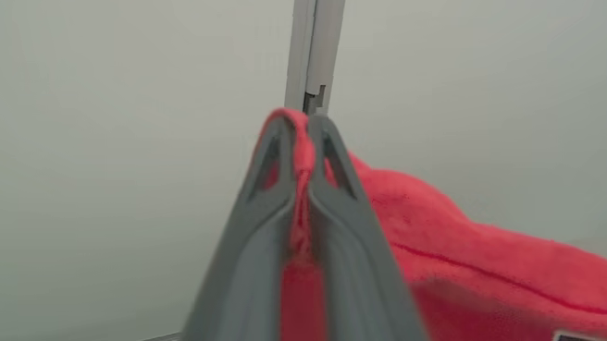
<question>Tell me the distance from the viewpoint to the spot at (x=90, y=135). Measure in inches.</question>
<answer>I'd say 21.4 in.</answer>
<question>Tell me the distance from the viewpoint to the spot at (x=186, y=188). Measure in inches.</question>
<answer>I'd say 24.6 in.</answer>
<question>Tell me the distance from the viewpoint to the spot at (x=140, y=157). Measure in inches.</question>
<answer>I'd say 22.8 in.</answer>
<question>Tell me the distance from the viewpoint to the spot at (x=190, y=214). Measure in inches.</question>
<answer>I'd say 25.6 in.</answer>
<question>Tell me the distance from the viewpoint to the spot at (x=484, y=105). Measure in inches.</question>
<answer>I'd say 28.2 in.</answer>
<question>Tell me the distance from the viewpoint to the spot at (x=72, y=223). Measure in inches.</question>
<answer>I'd say 23.6 in.</answer>
